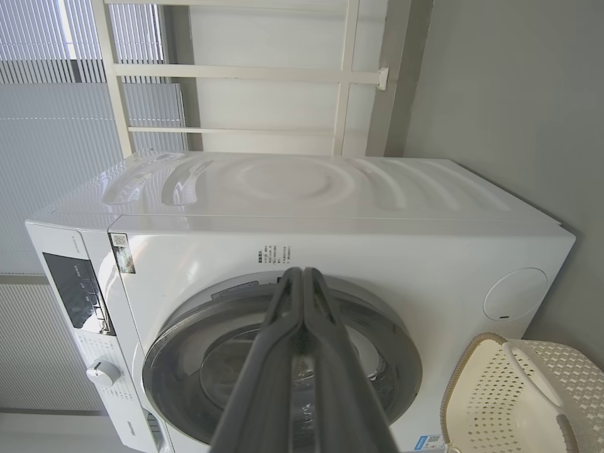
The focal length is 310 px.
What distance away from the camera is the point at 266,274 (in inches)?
16.82

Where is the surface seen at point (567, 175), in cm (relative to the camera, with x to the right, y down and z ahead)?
(41.4, -8.0, 47.3)

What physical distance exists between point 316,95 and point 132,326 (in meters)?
0.93

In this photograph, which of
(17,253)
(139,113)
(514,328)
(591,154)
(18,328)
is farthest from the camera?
(18,328)

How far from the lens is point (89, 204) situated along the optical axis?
0.44 meters

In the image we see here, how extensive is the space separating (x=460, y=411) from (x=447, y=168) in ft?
1.57

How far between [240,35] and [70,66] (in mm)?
600

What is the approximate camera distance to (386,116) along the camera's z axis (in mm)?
1025

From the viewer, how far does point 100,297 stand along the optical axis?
436 mm

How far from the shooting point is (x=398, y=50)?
3.093ft

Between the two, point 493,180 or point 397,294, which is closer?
point 397,294

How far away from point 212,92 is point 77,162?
1.994 feet

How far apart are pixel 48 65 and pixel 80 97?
140 millimetres

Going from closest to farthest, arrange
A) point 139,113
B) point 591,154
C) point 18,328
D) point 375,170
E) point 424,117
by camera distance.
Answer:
point 591,154
point 375,170
point 424,117
point 139,113
point 18,328

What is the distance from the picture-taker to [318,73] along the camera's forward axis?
1.01 m

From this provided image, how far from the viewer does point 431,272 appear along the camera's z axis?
0.44 metres

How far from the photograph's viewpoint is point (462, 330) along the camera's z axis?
499 mm

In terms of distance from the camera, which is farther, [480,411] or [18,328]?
[18,328]

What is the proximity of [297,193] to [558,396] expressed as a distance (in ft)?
1.39

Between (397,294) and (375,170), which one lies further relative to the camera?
(375,170)

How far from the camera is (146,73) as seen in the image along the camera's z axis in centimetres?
96.1

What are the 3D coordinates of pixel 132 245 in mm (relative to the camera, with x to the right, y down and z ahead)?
(-221, 25, 395)

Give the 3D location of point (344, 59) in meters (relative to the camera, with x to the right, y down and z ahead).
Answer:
(0.145, -0.558, 1.024)
